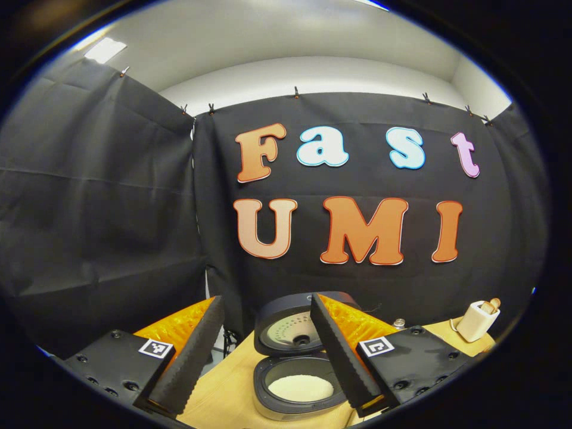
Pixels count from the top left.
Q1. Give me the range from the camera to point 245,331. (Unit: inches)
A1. Roughly 40.0 inches from the viewpoint.

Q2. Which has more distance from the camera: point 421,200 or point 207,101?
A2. Point 207,101, by depth.

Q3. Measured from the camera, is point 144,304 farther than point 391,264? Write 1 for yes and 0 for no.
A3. 0

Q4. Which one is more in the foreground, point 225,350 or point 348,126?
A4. Point 348,126.

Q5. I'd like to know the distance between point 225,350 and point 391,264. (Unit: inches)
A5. Just about 48.3 inches.

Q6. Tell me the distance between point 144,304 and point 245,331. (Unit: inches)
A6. About 29.7 inches, straight-line.

